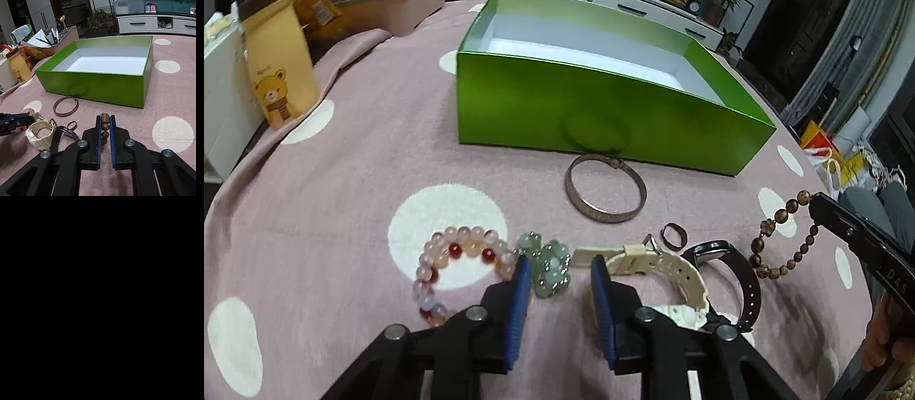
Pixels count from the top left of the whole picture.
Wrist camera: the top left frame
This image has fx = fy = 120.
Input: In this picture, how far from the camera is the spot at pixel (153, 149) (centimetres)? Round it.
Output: 16 centimetres.
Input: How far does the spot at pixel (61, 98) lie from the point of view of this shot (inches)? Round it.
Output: 11 inches.
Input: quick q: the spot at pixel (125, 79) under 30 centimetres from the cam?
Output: Yes.
